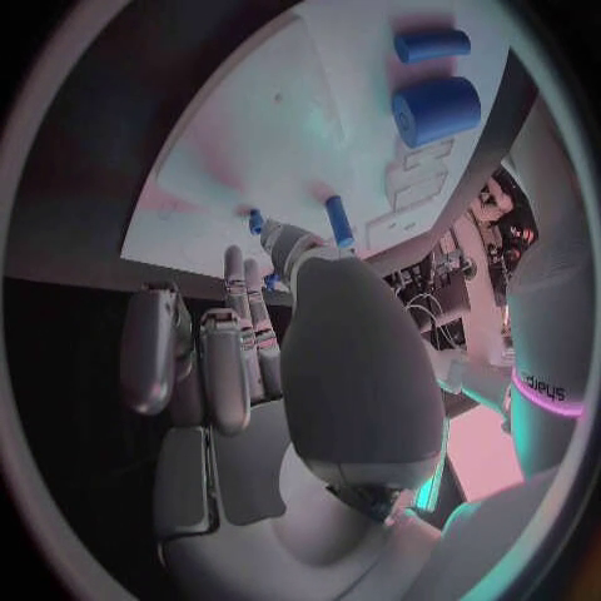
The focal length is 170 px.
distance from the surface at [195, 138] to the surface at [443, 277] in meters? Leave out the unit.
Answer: 1.824
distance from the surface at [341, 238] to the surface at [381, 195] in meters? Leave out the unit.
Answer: 0.093
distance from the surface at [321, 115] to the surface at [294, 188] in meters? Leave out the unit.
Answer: 0.060
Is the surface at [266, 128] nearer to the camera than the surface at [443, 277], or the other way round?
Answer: surface at [266, 128]
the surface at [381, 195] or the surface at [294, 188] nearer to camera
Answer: surface at [294, 188]
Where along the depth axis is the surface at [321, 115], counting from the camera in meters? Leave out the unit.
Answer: 0.084
